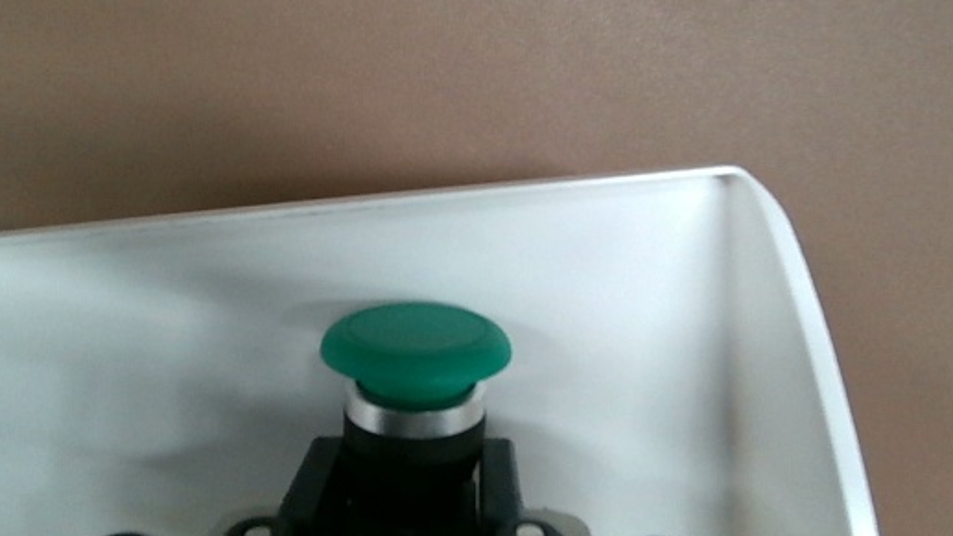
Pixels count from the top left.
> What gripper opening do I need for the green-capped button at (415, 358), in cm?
3.9cm
